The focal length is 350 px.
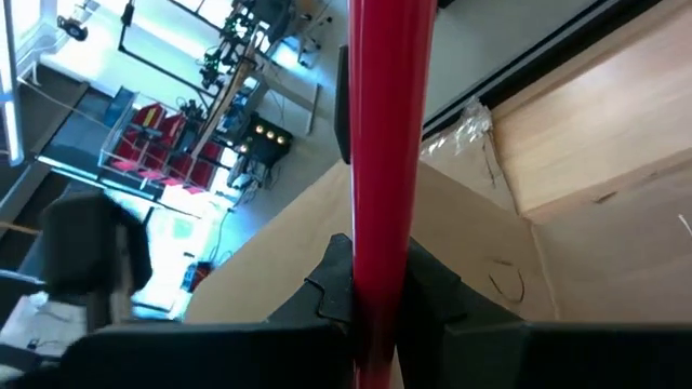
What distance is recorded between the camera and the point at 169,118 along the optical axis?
11.150 feet

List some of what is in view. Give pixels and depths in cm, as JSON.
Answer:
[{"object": "red knife", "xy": [386, 129], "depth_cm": 5.0}]

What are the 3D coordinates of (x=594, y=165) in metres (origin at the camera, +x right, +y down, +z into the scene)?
(0.153, -0.017, 0.209)

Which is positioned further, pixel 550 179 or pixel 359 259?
pixel 550 179

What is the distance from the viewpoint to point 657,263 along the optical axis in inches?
6.55

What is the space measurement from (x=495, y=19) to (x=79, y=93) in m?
3.662

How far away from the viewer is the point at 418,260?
84 mm

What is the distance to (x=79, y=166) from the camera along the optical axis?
3.398 metres

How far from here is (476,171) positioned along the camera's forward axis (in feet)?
0.939

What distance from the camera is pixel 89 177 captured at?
3440mm

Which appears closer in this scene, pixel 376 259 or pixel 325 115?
pixel 376 259

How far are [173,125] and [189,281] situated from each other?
5.131 ft

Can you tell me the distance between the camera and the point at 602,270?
184 millimetres

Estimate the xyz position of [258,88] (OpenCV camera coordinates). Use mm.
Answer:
(-729, -942, 3102)

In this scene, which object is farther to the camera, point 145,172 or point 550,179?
point 145,172

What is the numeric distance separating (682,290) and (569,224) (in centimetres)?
6.0

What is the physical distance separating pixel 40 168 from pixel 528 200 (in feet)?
13.996

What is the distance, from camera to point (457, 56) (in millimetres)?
1853
